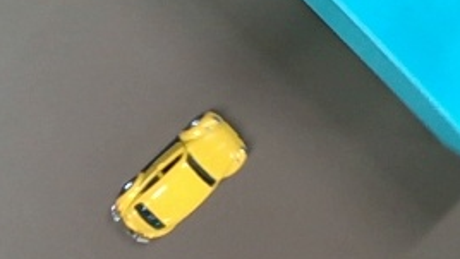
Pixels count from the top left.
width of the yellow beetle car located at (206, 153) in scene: 47 mm
